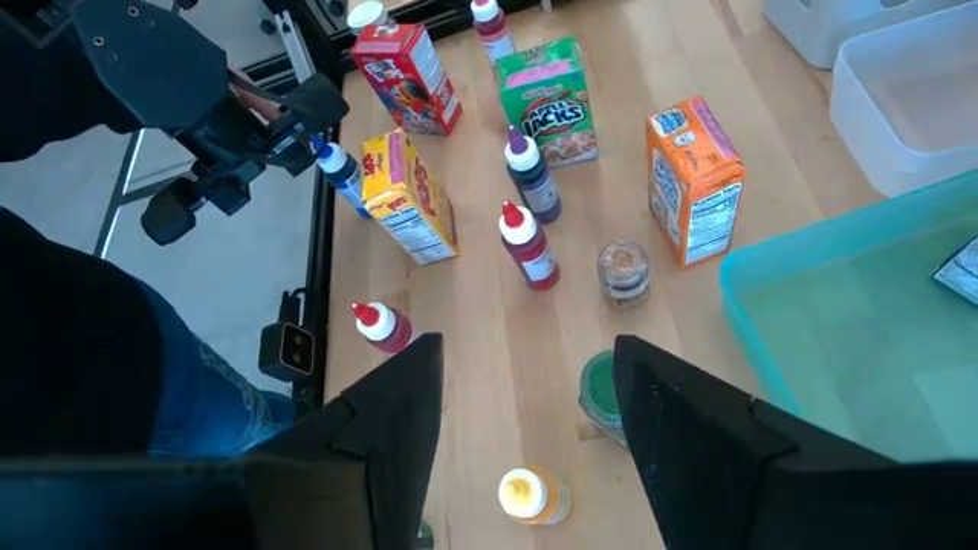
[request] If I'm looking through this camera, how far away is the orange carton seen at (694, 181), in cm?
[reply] 32.5
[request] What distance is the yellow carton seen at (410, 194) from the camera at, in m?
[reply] 0.410
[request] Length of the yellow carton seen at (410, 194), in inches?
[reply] 5.3
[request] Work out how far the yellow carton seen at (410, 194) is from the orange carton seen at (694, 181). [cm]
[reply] 21.7
